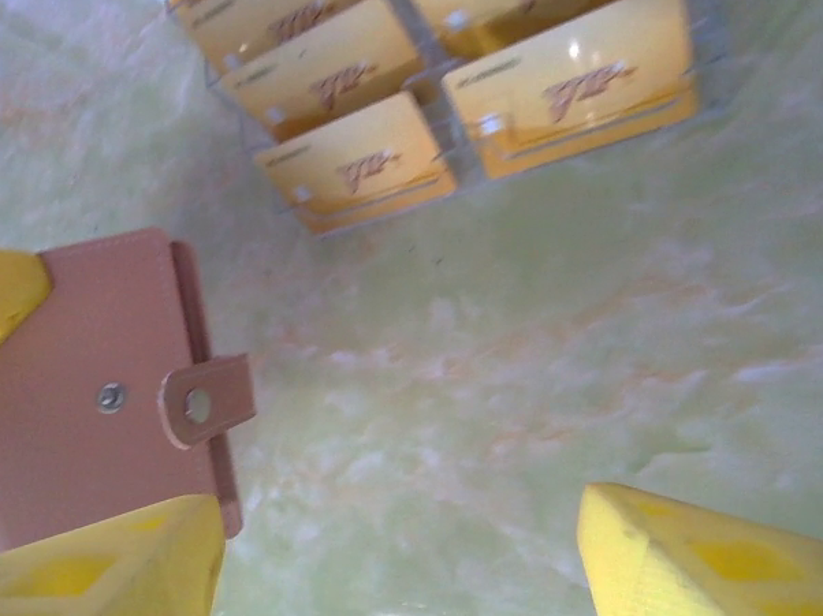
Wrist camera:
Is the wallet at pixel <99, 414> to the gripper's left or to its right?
left

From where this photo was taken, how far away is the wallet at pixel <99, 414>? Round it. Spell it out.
sixteen centimetres

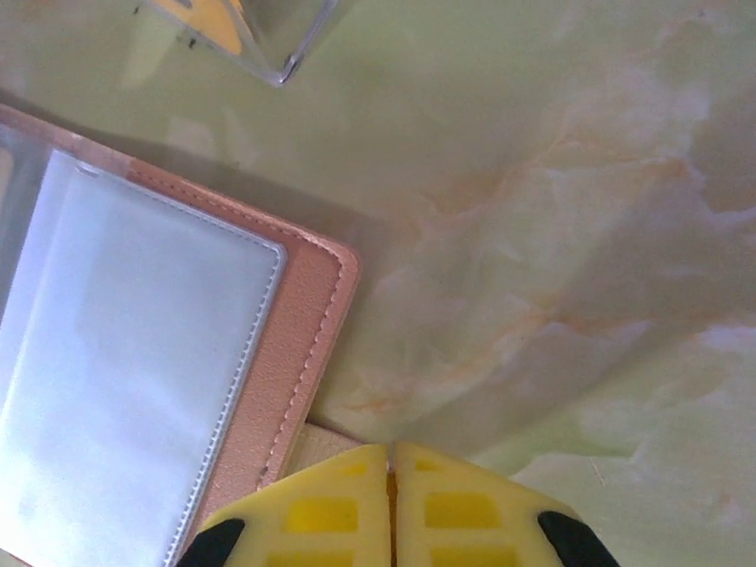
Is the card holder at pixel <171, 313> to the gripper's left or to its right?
left

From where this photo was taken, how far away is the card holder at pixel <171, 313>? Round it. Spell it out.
ten centimetres

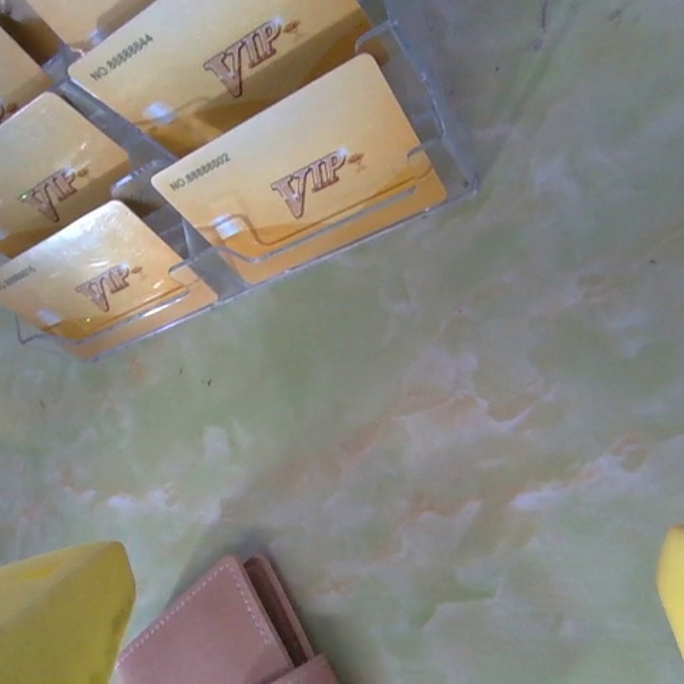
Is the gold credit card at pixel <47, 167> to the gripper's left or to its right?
left

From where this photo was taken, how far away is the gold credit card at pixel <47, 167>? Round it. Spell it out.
twenty centimetres

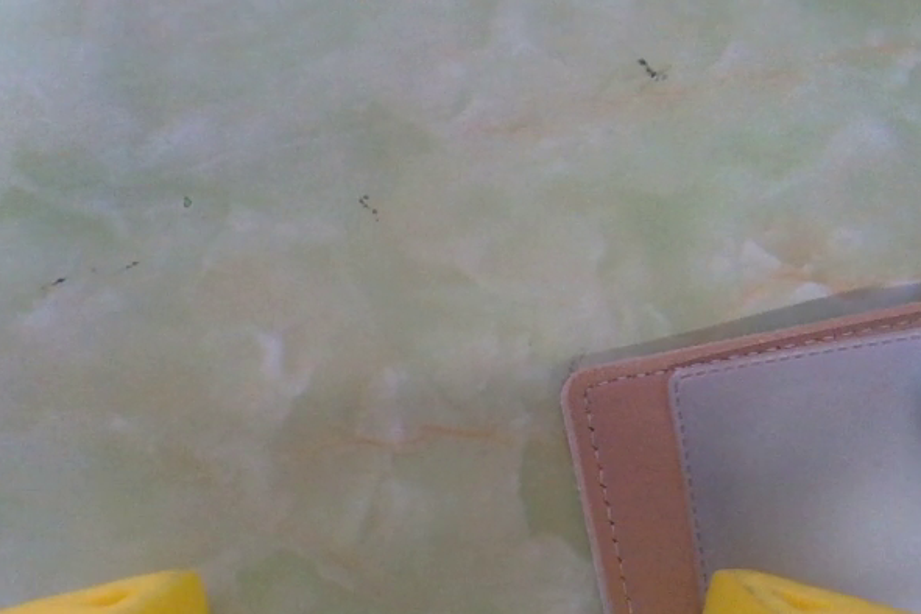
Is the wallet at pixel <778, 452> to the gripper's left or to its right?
right

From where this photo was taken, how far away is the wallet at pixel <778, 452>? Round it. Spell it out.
ten centimetres

